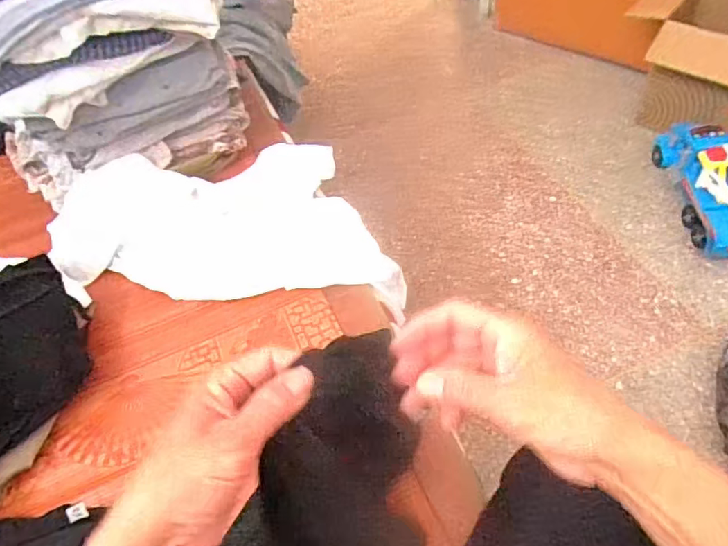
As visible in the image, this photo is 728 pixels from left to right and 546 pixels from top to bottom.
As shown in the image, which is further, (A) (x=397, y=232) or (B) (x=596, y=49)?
(B) (x=596, y=49)

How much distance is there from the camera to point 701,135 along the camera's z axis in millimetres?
1102

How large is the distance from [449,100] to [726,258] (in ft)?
2.52

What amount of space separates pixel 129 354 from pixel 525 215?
2.956 ft

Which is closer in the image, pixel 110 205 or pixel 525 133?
pixel 110 205

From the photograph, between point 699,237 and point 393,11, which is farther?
point 393,11

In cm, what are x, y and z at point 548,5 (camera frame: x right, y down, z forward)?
(49.2, -71.0, 142.0)

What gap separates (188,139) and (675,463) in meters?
0.72

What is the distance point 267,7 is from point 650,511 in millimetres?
1156

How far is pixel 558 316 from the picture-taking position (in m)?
1.07

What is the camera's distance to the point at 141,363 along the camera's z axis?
0.65 m

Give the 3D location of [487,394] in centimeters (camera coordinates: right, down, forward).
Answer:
(6.8, 6.6, 29.2)

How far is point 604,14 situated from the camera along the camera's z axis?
1.33 metres

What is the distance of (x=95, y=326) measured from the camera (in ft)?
2.16

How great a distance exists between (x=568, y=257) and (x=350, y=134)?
670 millimetres

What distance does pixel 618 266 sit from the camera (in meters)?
1.11

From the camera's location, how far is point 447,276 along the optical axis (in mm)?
1165

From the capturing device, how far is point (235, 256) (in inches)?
27.95

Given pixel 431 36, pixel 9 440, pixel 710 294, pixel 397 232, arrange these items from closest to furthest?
pixel 9 440, pixel 710 294, pixel 397 232, pixel 431 36

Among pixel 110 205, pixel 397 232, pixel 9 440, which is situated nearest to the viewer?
pixel 9 440

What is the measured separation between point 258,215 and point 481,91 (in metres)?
0.95

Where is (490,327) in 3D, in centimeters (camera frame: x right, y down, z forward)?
(7.3, 3.1, 30.7)

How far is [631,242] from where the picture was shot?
113.7cm
